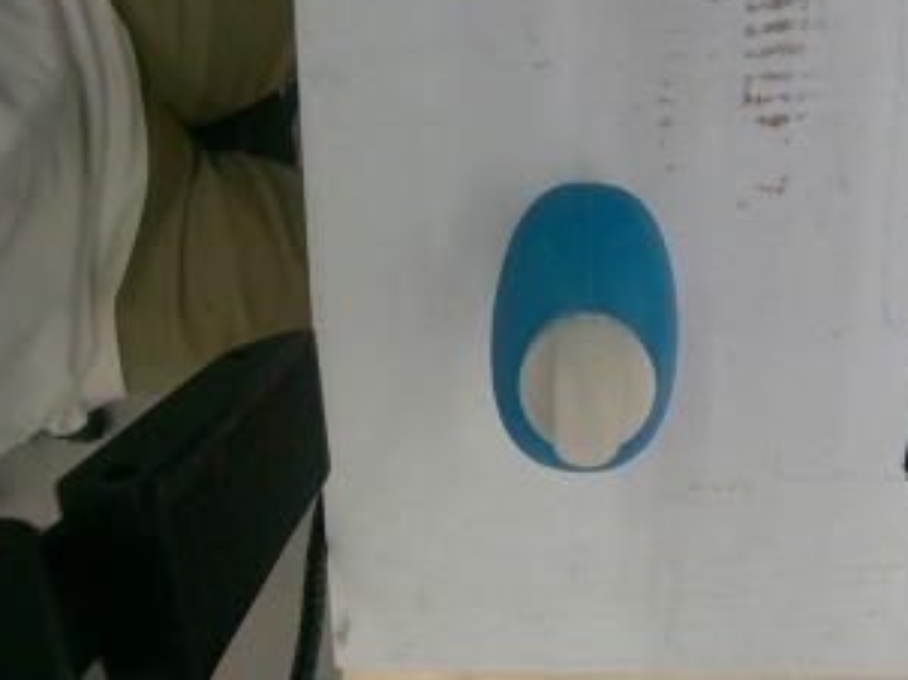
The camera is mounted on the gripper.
Question: gripper aperture needed for the white cap at (587, 389)?
Answer: 33 millimetres

